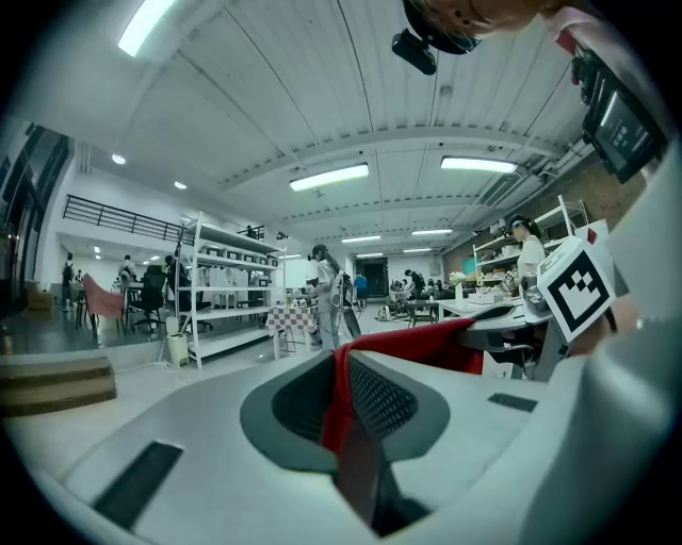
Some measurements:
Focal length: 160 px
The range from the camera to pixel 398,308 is 4.97 meters.
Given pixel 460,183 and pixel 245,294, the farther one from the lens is pixel 245,294.
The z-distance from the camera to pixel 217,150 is 1.63 meters.
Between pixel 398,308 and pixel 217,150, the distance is 5.71 meters.
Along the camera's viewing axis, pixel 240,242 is 2.59 meters out.
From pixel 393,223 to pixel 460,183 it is 2.22 meters.
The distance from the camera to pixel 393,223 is 4.63 meters.
